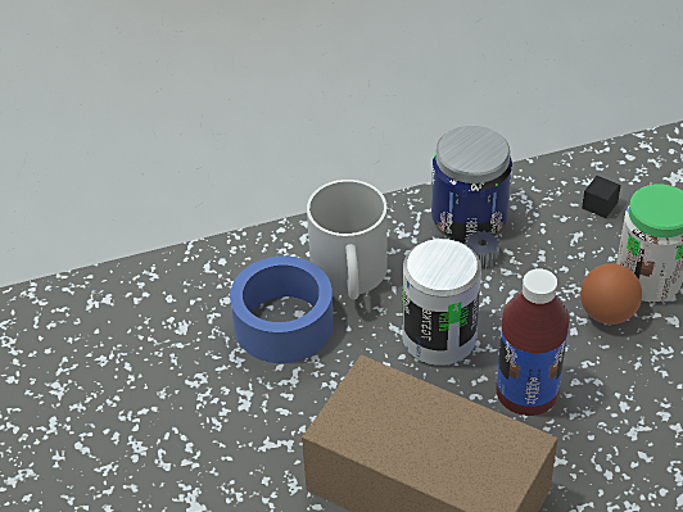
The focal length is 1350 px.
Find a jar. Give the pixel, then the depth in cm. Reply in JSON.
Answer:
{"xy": [657, 239], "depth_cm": 130.3}

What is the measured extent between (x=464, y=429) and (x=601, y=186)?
1.312ft

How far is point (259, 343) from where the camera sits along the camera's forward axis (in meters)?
1.314

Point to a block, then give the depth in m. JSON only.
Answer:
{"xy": [601, 196], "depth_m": 1.438}

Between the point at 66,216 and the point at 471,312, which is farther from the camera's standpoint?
the point at 66,216

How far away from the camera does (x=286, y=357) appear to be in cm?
132.4

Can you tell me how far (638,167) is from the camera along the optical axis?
1.509 m

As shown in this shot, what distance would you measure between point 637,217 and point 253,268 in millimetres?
383

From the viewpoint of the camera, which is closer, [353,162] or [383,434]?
[383,434]

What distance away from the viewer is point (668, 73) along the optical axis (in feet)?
8.844

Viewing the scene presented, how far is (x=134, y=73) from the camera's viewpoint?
274.2 cm

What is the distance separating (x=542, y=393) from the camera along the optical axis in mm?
1254

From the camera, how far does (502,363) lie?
125.0cm

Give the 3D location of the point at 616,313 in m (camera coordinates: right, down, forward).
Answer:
(0.270, 0.057, 1.316)

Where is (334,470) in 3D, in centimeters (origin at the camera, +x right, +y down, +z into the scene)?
(-0.6, 18.8, 117.6)

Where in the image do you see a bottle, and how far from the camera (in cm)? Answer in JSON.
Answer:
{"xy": [532, 347], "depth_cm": 120.4}

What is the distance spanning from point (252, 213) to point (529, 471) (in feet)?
4.542

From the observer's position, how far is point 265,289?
4.511 feet

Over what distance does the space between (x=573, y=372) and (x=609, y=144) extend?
1.117 feet

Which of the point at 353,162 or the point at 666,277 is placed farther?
the point at 353,162
